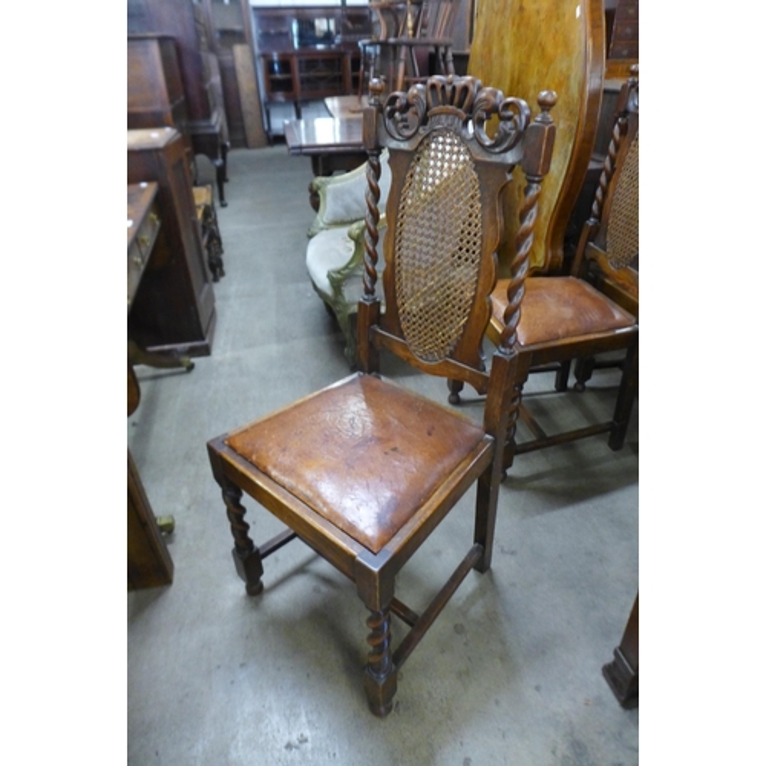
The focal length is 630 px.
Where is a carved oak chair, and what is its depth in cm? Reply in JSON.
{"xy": [434, 325], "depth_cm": 120.9}
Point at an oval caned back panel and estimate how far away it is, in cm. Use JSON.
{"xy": [437, 247], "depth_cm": 116.2}
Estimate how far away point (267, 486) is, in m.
1.085
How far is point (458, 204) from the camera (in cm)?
110.4
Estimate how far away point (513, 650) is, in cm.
126.2
